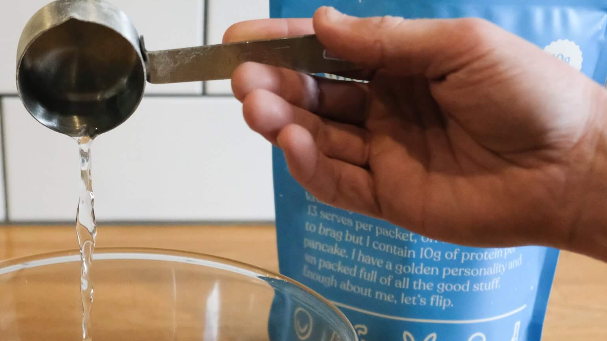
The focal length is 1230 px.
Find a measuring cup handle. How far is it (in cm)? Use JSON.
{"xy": [237, 55], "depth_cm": 53.1}
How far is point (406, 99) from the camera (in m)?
0.578
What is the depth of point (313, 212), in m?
0.611
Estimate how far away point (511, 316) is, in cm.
61.2
